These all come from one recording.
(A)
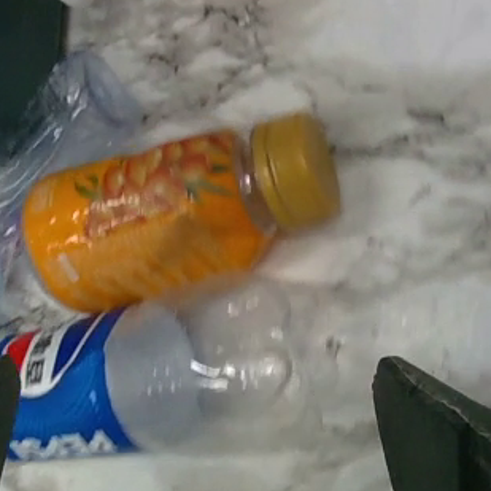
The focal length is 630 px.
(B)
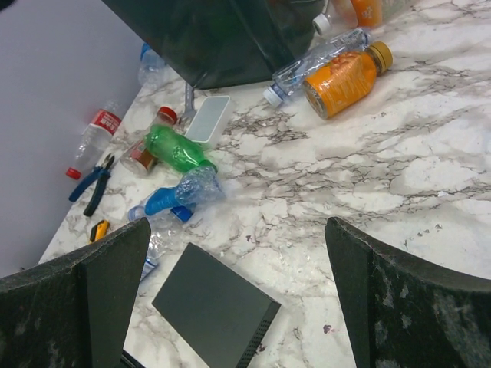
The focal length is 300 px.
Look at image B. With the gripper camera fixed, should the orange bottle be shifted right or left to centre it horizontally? left
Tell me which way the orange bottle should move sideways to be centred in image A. right
